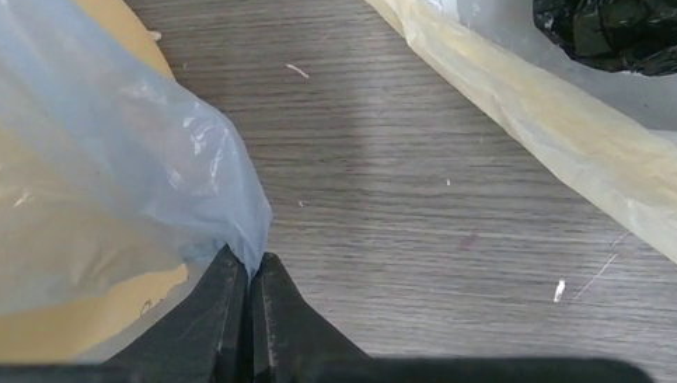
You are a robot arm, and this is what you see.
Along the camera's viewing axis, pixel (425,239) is 9.3 inches out.
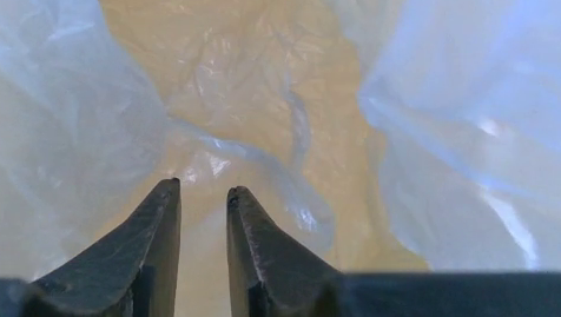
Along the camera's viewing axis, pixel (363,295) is 1.4 inches out.
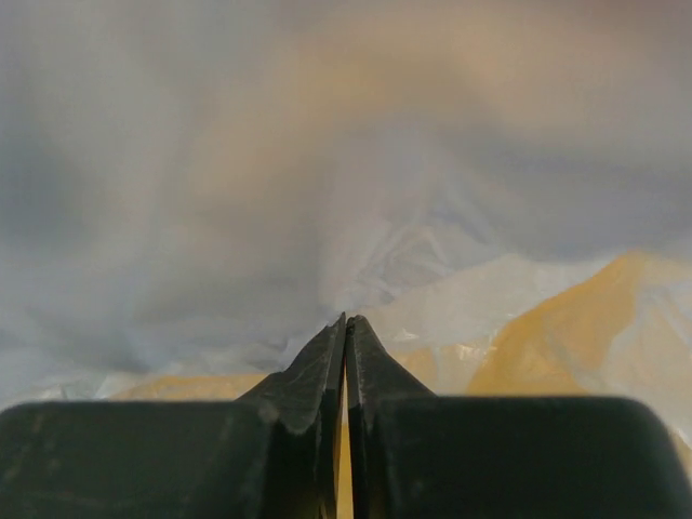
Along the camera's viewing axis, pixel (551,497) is 1.2 inches out.
